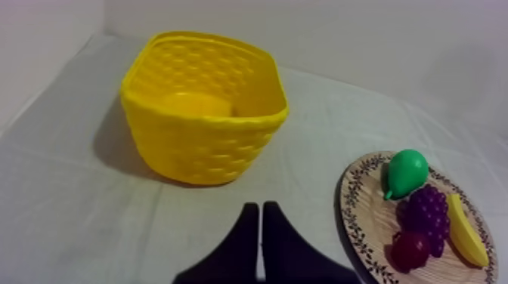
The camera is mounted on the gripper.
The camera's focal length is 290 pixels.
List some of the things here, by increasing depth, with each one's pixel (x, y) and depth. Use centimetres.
1. yellow plastic basket: [193, 149], 30.0 cm
2. red apple: [410, 250], 30.3 cm
3. yellow banana: [466, 241], 34.0 cm
4. purple grape bunch: [425, 214], 34.9 cm
5. patterned round plate: [370, 223], 36.6 cm
6. green pear: [408, 169], 40.5 cm

